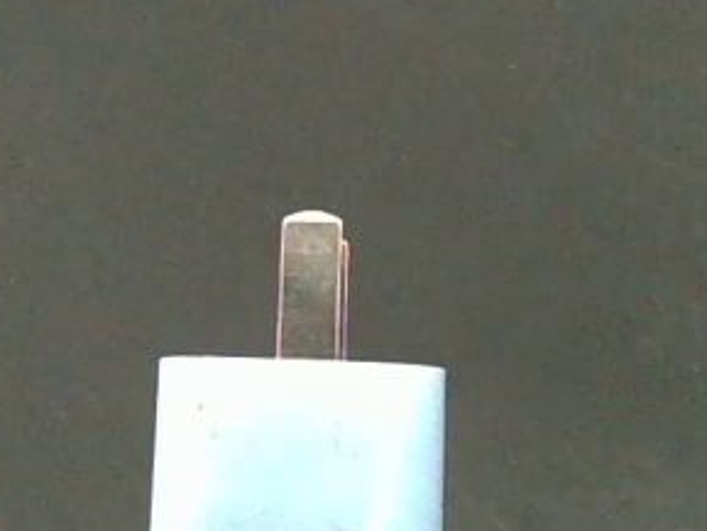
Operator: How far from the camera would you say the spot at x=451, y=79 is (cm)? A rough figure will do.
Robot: 16
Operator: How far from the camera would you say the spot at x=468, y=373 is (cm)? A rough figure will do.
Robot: 16
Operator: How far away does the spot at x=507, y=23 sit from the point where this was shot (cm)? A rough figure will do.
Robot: 16
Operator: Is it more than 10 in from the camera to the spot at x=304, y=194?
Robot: nope
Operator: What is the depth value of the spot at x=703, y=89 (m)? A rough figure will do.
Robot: 0.14
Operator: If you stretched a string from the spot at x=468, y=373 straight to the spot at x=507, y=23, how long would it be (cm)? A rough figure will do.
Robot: 6
